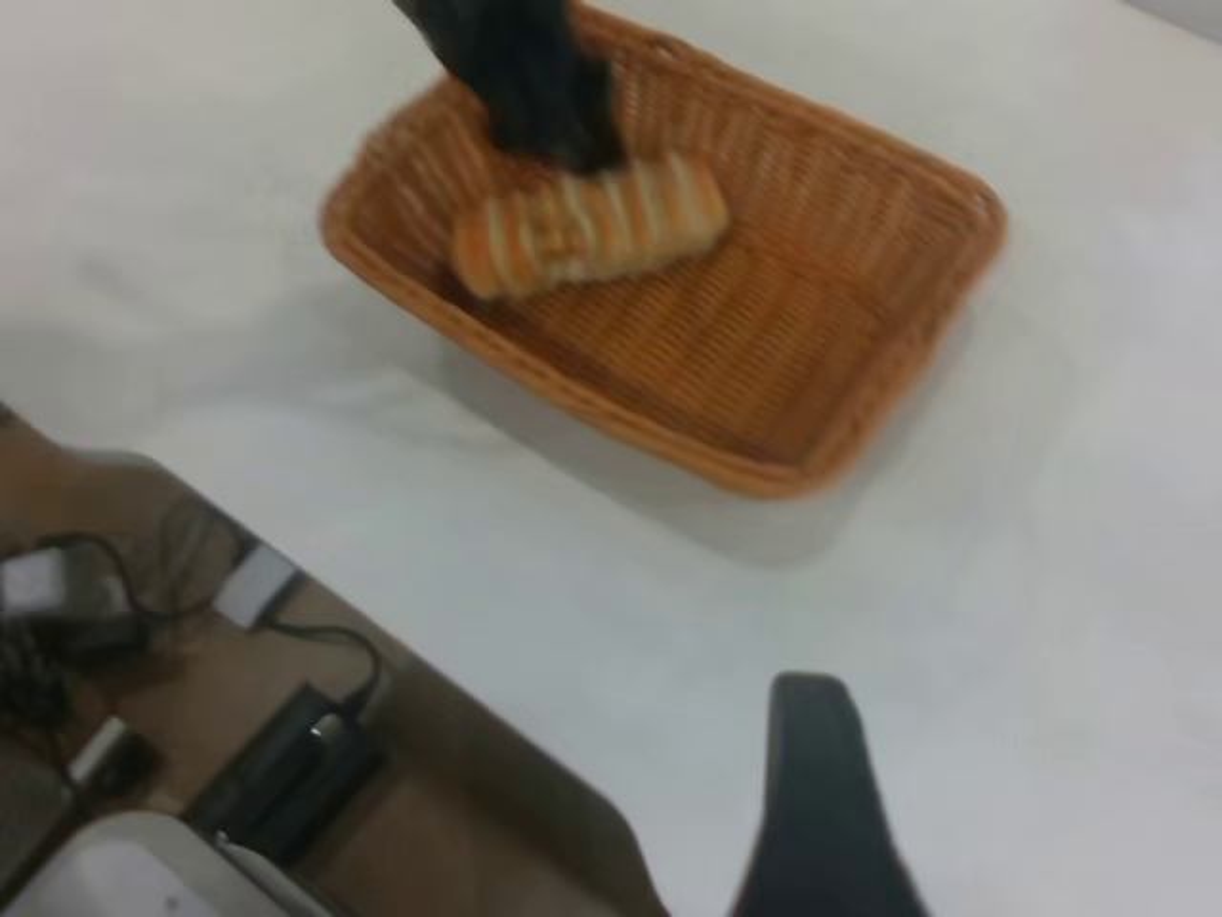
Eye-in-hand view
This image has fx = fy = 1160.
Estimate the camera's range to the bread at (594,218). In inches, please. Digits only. 23.4
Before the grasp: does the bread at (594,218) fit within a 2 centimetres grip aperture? no
